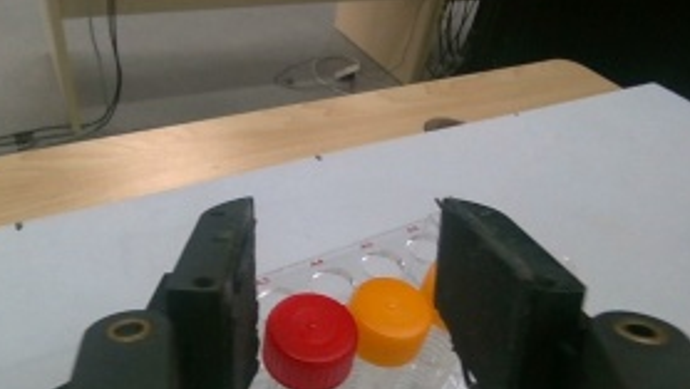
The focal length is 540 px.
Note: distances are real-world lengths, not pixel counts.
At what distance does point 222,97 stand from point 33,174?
148.5 centimetres

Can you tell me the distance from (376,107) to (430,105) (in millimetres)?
57

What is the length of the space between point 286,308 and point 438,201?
10.45 inches

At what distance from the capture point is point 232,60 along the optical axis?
2019mm

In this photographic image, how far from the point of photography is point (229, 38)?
217.1 centimetres

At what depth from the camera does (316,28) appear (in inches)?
94.07

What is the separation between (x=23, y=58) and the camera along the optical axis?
182.9cm

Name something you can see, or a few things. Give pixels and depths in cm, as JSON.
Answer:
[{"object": "red-capped tube", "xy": [309, 343], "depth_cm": 11.3}]

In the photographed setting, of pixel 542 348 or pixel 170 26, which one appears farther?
pixel 170 26

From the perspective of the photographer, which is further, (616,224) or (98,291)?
(616,224)

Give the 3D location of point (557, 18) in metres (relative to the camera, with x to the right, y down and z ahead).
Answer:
(0.491, -0.408, 1.343)

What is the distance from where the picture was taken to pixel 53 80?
173.5cm

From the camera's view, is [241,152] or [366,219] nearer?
[366,219]

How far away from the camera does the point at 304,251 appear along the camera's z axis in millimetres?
315

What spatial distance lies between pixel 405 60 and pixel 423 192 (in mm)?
1682

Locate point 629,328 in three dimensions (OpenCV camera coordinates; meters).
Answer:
(0.037, 0.018, 0.073)

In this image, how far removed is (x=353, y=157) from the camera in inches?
15.74

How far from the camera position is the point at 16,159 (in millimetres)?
368
